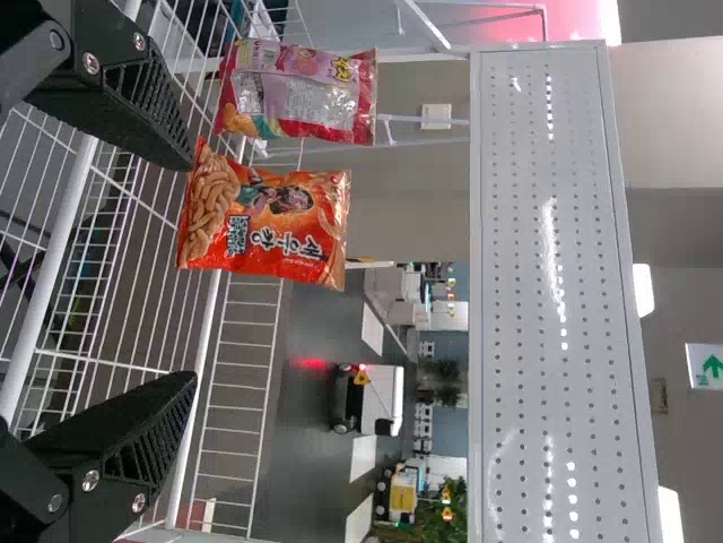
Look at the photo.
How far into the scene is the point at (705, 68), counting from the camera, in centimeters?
I'd estimate 165.9 cm.

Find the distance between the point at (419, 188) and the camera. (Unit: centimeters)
170.3 cm from the camera.

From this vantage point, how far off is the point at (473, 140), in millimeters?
Somewhere near 609 mm.

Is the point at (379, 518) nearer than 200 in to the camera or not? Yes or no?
No

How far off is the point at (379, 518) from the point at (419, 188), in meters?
About 6.883 m.

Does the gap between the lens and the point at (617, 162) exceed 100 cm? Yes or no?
No

